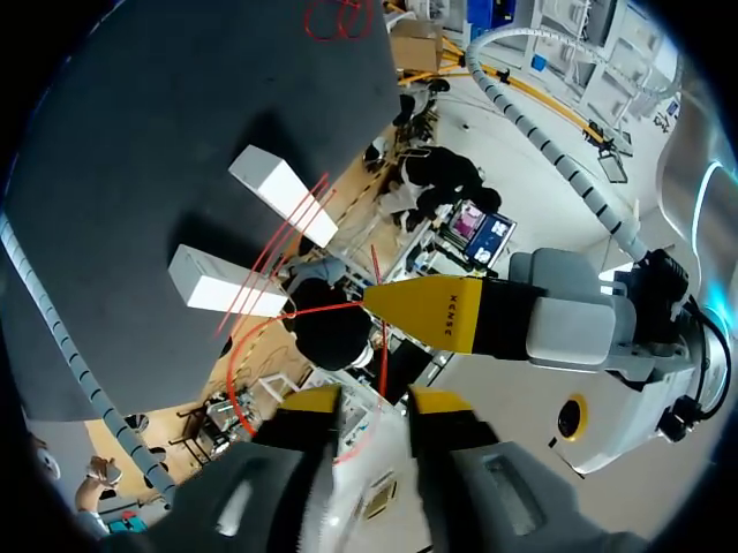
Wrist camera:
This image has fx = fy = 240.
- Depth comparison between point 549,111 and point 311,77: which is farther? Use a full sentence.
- Comparing how far point 549,111 and point 311,77 are from the camera, the farther is point 549,111.
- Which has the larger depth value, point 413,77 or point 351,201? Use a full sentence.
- In terms of distance to the camera, between point 413,77 and point 351,201 the larger belongs to point 351,201.
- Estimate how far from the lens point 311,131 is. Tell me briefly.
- The range from the camera to point 311,131 is 0.44 metres.
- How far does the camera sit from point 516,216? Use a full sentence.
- From where the picture was taken, point 516,216 is about 3.18 metres away.
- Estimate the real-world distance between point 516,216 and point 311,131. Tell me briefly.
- Between point 516,216 and point 311,131, the distance is 3.63 metres.
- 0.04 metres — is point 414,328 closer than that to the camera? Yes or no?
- no
